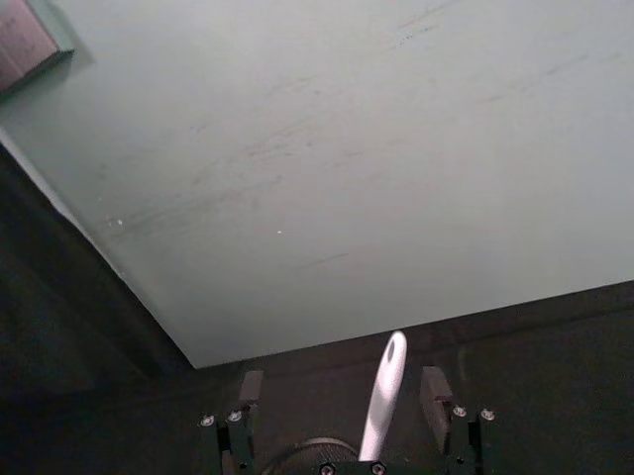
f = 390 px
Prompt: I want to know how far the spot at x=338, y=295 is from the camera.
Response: About 32.5 inches from the camera.

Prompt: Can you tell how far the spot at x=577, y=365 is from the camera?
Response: About 12.7 inches from the camera.

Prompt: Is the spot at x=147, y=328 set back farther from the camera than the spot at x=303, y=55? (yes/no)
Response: yes

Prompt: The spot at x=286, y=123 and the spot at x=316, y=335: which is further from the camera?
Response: The spot at x=316, y=335 is further.

